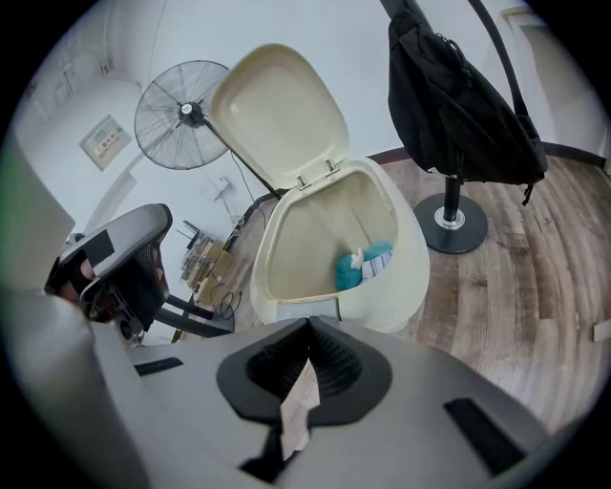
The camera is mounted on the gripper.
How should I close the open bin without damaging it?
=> Lower the lid gently on its hinges.
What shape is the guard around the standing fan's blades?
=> The fan's guard is round, like a wire cage.
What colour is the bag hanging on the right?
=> Black
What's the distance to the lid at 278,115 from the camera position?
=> It's about 0.199m away.
